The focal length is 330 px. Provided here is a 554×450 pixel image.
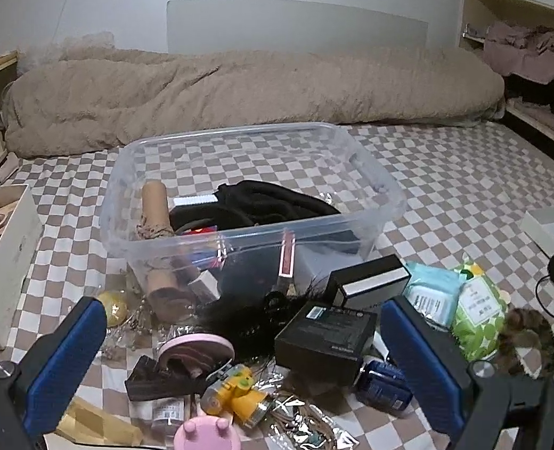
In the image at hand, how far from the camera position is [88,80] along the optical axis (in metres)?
0.776

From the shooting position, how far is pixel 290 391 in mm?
395

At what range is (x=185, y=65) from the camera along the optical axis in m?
0.937

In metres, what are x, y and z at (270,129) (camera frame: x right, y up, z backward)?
(-0.009, 0.165, -0.550)

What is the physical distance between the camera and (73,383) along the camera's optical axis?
0.079m

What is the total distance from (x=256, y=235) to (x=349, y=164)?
266 mm

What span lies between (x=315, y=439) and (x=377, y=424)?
0.281 ft

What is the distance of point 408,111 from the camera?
1037 mm

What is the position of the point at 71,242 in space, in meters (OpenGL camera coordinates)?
(-0.404, -0.040, -0.557)

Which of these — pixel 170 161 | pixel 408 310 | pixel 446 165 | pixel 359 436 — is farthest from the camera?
pixel 446 165

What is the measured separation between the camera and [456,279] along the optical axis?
456 mm

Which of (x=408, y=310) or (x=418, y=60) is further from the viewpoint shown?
(x=418, y=60)

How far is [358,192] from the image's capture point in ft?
1.680

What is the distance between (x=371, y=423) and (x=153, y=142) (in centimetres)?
53.1

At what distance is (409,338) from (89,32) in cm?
127.6

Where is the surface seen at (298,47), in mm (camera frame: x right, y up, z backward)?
(101, 701, -1168)

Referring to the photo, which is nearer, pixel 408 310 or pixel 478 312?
pixel 408 310

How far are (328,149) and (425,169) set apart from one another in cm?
45.4

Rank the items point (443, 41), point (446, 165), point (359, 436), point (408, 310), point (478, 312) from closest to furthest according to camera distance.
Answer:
point (408, 310), point (359, 436), point (478, 312), point (446, 165), point (443, 41)

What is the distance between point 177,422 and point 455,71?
1.476 meters

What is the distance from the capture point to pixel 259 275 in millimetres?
449

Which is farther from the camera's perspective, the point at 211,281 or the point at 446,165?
the point at 446,165

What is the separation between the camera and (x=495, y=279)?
557 mm
